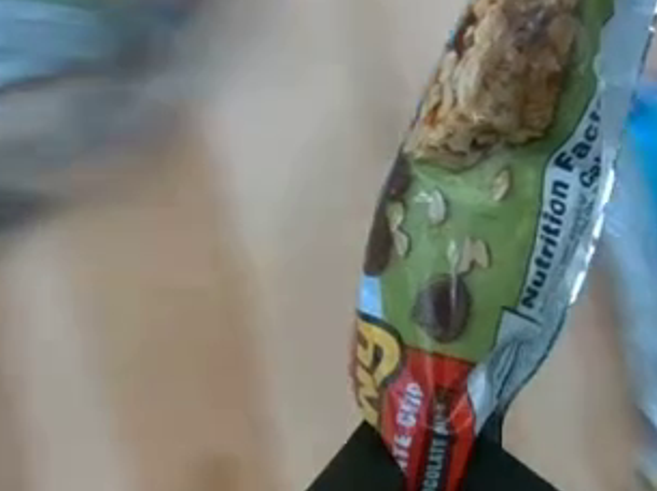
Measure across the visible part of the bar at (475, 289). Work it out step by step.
Actual size ≈ 2.8 cm
Endpoints: (365, 253), (565, 319)
Size in pixels = √((565 − 365)² + (319 − 253)²) = 211 px
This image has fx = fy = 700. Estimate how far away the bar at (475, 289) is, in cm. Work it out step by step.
Distance from the camera = focal length × actual size / size in pixels = 700 × 2.8 / 211 = 9.3 cm
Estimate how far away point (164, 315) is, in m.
0.188
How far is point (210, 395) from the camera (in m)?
0.190
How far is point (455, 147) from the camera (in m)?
0.089
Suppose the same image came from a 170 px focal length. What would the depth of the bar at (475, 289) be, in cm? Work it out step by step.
Distance from the camera = focal length × actual size / size in pixels = 170 × 2.8 / 211 = 2.3 cm
